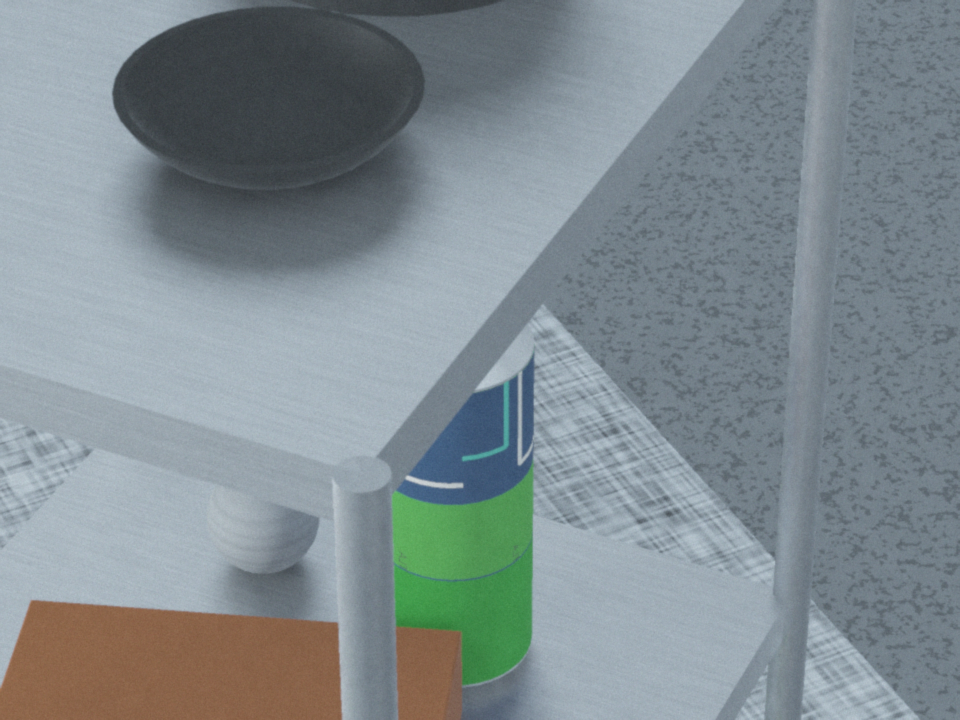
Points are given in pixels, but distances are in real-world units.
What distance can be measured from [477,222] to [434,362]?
60 millimetres

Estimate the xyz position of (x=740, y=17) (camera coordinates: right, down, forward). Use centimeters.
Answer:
(7.3, -9.6, 88.4)

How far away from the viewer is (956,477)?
2748mm

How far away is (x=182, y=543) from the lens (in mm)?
1133

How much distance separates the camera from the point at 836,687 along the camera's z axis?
150.9 centimetres

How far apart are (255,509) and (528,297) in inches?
12.93

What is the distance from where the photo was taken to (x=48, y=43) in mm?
866

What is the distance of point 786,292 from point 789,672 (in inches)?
73.29

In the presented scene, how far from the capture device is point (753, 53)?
331.3cm

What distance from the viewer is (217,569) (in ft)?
3.681

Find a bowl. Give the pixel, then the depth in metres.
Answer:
[268,95], 0.837 metres

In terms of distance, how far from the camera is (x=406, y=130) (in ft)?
2.724

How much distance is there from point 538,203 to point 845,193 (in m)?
2.328

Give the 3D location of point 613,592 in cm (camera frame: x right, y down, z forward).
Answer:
(4.7, 8.2, 111.1)

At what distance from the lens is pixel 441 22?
0.874 m

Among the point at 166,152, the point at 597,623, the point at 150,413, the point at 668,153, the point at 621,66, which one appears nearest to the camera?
the point at 150,413

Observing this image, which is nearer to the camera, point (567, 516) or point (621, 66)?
point (621, 66)

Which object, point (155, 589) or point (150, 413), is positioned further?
point (155, 589)
